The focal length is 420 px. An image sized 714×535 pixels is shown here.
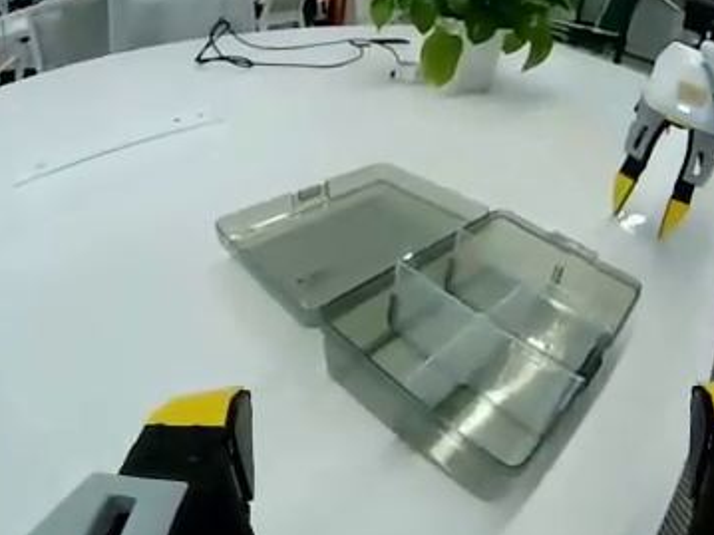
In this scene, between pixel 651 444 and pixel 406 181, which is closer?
pixel 651 444

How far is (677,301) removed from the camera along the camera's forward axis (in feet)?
0.883

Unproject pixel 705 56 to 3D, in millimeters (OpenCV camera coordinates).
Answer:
(250, -153, 200)

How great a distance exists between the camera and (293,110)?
0.534m

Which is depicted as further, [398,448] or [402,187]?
[402,187]

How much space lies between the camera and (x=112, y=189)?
1.158 feet

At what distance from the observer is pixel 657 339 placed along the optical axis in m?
0.239

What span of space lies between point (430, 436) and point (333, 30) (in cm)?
116.4

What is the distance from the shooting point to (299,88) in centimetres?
60.8

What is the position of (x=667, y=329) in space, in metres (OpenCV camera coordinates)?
(0.222, 0.054, 0.246)

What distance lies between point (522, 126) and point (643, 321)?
0.400m

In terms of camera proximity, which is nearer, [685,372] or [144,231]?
[685,372]

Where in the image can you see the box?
(478,319)

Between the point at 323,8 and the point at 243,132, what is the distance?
12.103 ft

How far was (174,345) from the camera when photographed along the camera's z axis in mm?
231

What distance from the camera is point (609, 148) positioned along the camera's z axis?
528 mm

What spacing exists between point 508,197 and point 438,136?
0.154 m

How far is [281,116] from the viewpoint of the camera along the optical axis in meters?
0.511
